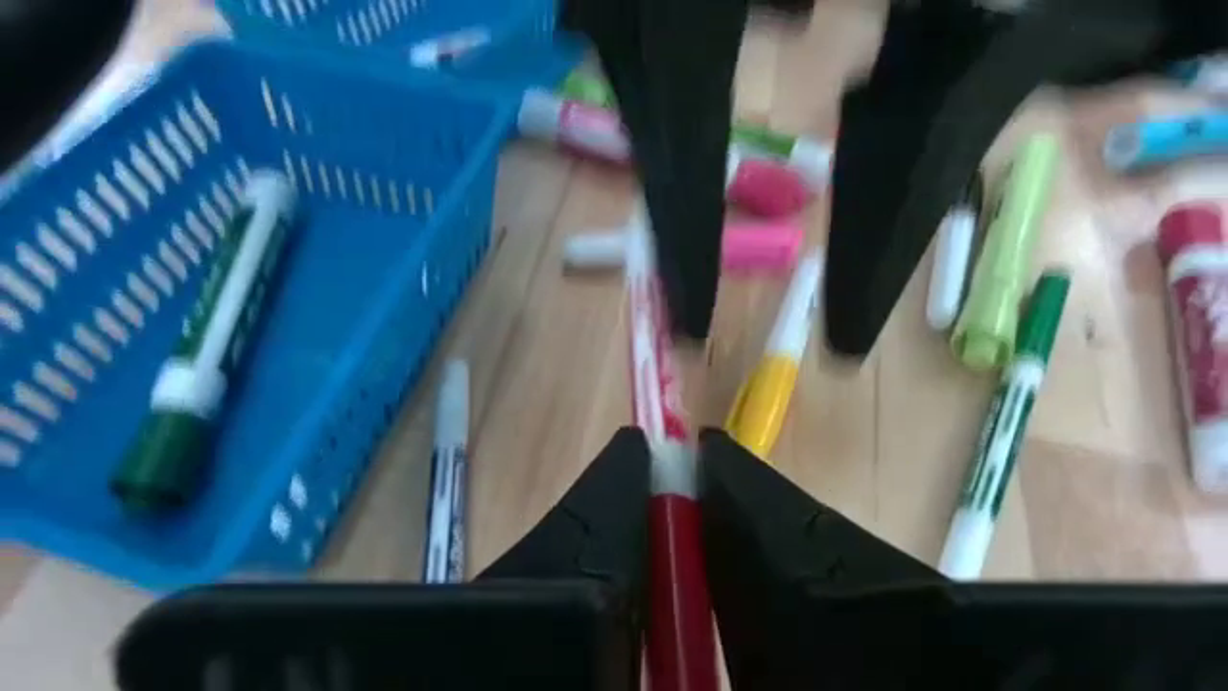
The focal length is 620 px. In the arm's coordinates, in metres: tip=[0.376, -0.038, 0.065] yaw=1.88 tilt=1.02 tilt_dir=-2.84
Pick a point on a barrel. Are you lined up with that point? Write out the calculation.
Barrel: at (659, 384)
Going straight down, the gripper lands at: (655, 587)
Offset right in the picture ≈ -0.002 m
Offset up in the picture ≈ 0.012 m
Picture right, in the arm's axes = (cos(yaw), sin(yaw)) = (cos(1.88), sin(1.88)) = (-0.304, 0.953)
Picture up, in the arm's axes = (-sin(yaw), cos(yaw)) = (-0.953, -0.304)
Move = offset right × picture right + offset up × picture up = -0.002 × (-0.304, 0.953) + 0.012 × (-0.953, -0.304) = (-0.011, -0.006) m
Target = tip + move = (0.376, -0.038) + (-0.011, -0.006) = (0.365, -0.044) m
Distance to move = √((-0.011)² + (-0.006)²) = 0.013 m
Lined up (within 0.02 m)? 0.013 < 0.02, so yes
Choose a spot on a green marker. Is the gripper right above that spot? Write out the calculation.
Green marker: at (202, 346)
Going straight down, the gripper lands at: (655, 587)
Offset right in the picture ≈ -0.130 m
Offset up in the picture ≈ 0.058 m
Picture right, in the arm's axes = (cos(yaw), sin(yaw)) = (cos(1.88), sin(1.88)) = (-0.304, 0.953)
Picture up, in the arm's axes = (-sin(yaw), cos(yaw)) = (-0.953, -0.304)
Move = offset right × picture right + offset up × picture up = -0.130 × (-0.304, 0.953) + 0.058 × (-0.953, -0.304) = (-0.016, -0.142) m
Target = tip + move = (0.376, -0.038) + (-0.016, -0.142) = (0.360, -0.180) m
Distance to move = √((-0.016)² + (-0.142)²) = 0.143 m
Lined up (within 0.02 m)? 0.143 ≥ 0.02, so no
